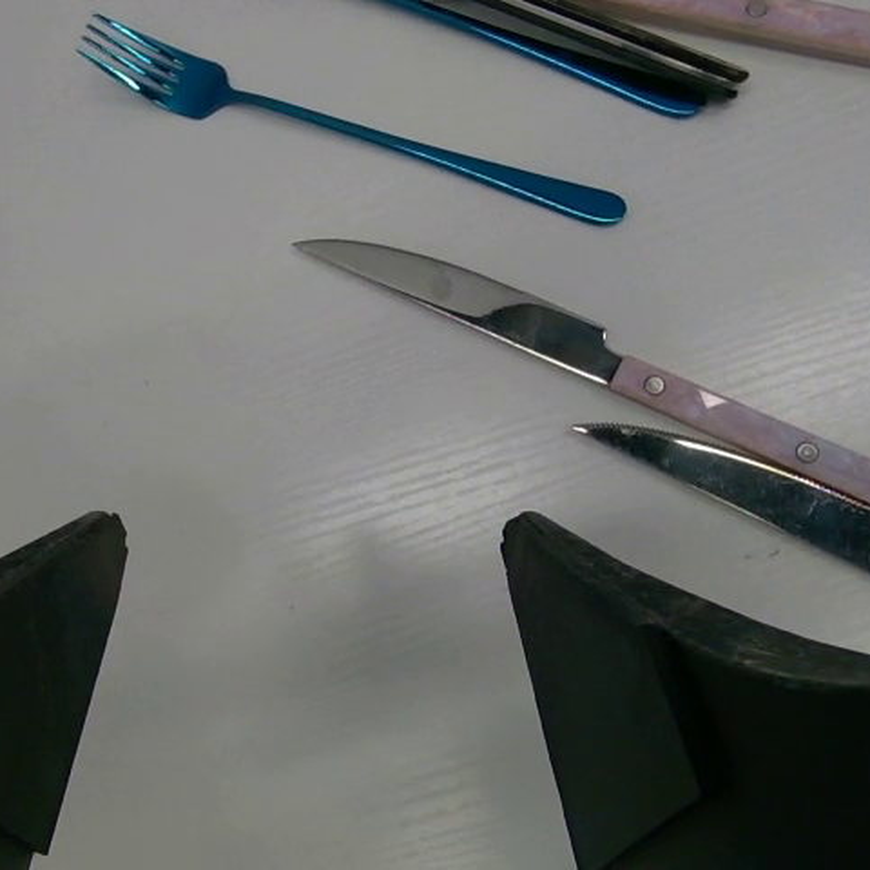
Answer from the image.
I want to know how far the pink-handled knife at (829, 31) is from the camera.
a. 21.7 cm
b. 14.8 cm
a
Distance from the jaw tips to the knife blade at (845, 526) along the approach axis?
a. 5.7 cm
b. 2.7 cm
b
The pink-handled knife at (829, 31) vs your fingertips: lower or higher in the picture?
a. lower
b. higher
b
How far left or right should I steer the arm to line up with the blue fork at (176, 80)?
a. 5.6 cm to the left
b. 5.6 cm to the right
a
